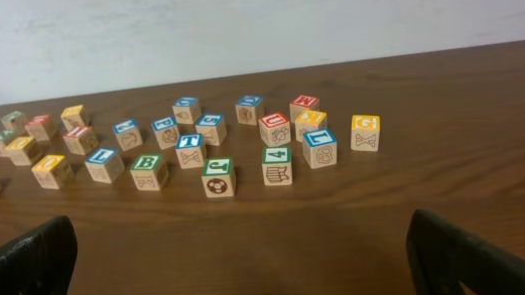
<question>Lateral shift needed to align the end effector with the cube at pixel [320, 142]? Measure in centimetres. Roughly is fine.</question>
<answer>Looks like 9cm to the right.</answer>
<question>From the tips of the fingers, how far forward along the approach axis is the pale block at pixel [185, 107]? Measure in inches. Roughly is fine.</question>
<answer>14in from the fingertips.</answer>
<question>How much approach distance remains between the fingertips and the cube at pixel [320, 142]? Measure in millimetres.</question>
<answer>It's 242mm.</answer>
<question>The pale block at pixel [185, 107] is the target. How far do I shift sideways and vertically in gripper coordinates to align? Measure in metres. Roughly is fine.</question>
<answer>The gripper should go 0.07m to the left and 0.10m down.</answer>
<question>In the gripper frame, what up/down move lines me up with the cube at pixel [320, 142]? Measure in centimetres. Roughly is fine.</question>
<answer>For the arm to point straight at the cube at pixel [320, 142], its up/down shift in the end effector's frame is 9cm down.</answer>
